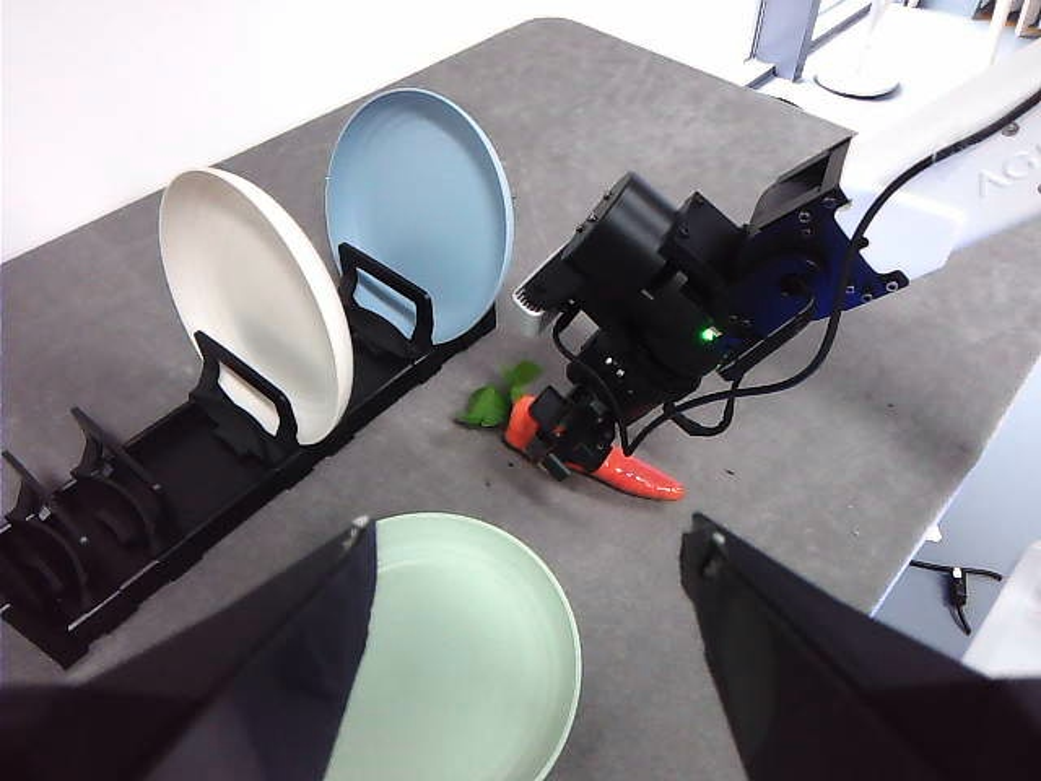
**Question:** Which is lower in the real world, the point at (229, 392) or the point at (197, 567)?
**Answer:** It's the point at (197, 567).

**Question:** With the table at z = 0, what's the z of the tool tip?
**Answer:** The tips are 0.347 m up.

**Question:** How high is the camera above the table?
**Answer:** It's 0.464 m up.

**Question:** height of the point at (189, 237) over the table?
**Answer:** Its height is 0.130 m.

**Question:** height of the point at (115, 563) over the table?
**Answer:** Its height is 0.018 m.

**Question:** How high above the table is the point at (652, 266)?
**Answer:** Its height is 0.214 m.

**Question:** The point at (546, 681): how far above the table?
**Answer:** It's 0.020 m up.

